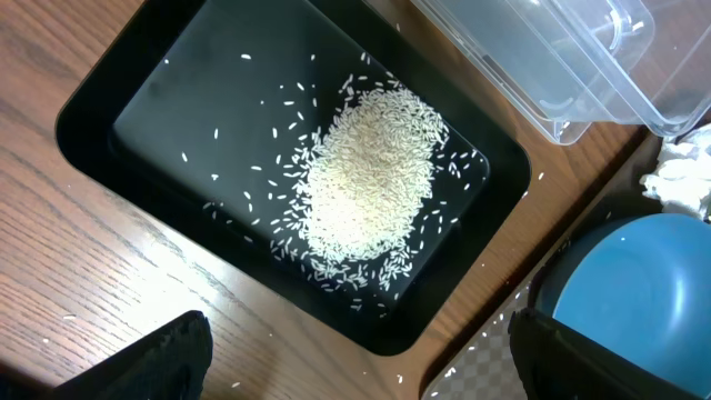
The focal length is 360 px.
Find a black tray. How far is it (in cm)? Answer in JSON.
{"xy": [173, 87], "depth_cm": 24.4}
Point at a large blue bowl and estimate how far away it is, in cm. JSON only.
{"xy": [633, 303], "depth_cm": 34.9}
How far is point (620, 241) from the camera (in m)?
0.331
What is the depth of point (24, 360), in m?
0.252
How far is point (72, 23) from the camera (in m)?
0.227
